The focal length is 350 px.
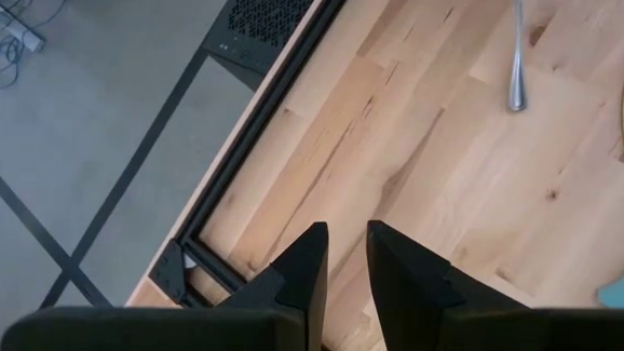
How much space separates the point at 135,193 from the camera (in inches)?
60.68

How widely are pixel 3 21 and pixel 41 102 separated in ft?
1.975

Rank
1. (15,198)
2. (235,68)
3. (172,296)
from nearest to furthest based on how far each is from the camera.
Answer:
(172,296) < (235,68) < (15,198)

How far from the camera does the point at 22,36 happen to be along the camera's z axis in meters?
1.967

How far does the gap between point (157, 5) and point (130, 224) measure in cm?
104.8

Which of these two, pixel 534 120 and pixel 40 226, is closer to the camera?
pixel 534 120

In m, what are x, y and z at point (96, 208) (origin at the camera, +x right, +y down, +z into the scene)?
(-0.993, 0.154, 1.611)

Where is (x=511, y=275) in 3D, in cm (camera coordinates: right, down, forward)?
(20.2, 10.2, 34.8)

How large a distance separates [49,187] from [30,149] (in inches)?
10.87

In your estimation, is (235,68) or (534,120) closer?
(534,120)

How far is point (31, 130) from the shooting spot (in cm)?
186.6

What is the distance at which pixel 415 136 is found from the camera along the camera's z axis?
1.322 ft

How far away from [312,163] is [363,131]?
0.243 feet

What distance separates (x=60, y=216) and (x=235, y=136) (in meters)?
1.672

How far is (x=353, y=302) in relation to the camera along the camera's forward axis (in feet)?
1.298

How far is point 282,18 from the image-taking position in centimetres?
74.8

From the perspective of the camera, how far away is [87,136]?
1711mm

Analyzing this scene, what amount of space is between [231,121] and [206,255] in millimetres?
1050

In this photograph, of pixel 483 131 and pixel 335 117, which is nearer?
pixel 483 131

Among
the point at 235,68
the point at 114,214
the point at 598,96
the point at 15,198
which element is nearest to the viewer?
the point at 598,96

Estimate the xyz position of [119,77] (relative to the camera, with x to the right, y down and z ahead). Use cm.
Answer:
(-93.8, -47.9, 170.6)

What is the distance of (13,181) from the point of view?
1851 millimetres

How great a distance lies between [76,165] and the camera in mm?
1708
